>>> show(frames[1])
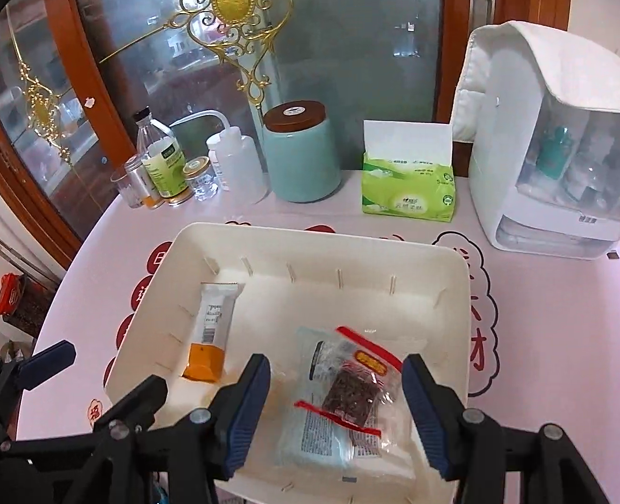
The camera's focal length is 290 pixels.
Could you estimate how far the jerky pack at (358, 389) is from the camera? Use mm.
approximately 210 millimeters

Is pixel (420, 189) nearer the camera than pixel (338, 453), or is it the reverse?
pixel (338, 453)

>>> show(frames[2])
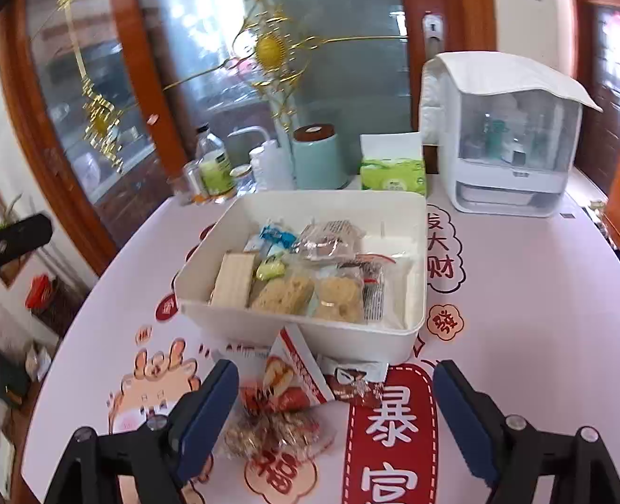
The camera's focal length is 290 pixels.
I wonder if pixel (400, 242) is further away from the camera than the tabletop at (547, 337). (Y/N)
Y

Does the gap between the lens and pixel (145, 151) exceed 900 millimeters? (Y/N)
Y

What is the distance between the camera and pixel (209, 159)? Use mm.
approximately 629 millimeters

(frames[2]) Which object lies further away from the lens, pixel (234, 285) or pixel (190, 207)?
pixel (190, 207)

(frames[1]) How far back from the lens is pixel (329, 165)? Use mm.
approximately 404 millimeters

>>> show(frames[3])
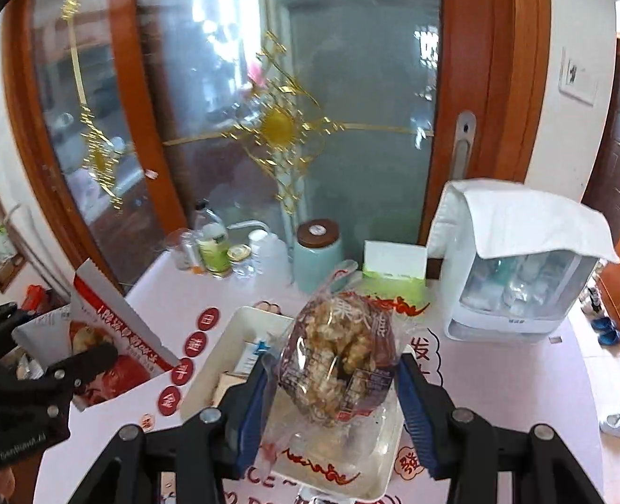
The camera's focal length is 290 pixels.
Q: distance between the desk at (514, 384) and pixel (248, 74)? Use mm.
approximately 759 millimeters

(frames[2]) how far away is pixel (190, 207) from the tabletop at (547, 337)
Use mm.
approximately 797 millimeters

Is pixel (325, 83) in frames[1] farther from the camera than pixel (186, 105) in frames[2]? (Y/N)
N

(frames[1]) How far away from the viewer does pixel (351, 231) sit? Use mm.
approximately 389 millimeters

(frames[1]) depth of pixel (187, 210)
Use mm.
approximately 486 millimeters

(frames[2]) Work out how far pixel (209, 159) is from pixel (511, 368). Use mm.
approximately 698 millimeters

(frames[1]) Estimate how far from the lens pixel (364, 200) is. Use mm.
approximately 381 millimeters

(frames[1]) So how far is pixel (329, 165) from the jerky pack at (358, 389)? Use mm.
approximately 305 millimeters

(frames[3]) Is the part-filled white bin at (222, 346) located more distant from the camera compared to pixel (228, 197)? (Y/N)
N

